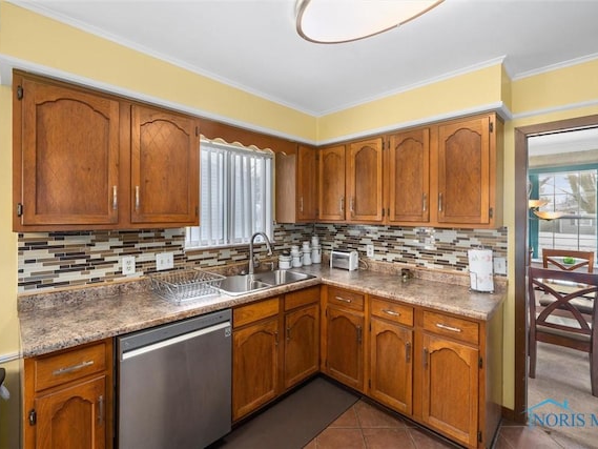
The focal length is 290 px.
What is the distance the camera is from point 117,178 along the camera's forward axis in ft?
5.56

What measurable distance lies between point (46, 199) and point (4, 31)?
2.62ft

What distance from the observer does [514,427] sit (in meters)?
2.02

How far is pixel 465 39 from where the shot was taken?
5.42 ft

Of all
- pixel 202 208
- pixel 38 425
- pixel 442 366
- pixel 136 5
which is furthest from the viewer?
pixel 202 208

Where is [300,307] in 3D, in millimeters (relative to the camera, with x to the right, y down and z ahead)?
(11, 680, 2348)

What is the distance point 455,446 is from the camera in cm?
180

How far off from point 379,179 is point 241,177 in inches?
51.0

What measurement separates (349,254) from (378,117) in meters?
1.28

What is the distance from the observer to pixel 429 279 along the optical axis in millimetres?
2450

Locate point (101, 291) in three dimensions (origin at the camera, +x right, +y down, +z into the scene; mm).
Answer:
(-1266, 431, 1860)

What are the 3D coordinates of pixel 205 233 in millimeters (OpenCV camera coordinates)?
(-806, 81, 2489)

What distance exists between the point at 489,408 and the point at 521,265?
0.99 metres

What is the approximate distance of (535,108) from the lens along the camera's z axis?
199 cm

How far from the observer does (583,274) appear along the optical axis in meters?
2.33

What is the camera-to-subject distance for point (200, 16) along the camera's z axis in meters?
1.50

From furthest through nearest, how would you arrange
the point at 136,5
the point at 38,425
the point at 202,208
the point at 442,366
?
the point at 202,208
the point at 442,366
the point at 136,5
the point at 38,425

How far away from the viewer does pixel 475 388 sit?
5.56 ft

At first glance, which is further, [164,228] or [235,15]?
[164,228]

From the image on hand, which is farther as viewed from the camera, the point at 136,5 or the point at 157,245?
the point at 157,245

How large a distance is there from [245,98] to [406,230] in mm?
1818

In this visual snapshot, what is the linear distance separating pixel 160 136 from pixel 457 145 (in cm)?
206

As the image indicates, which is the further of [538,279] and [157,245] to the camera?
[538,279]
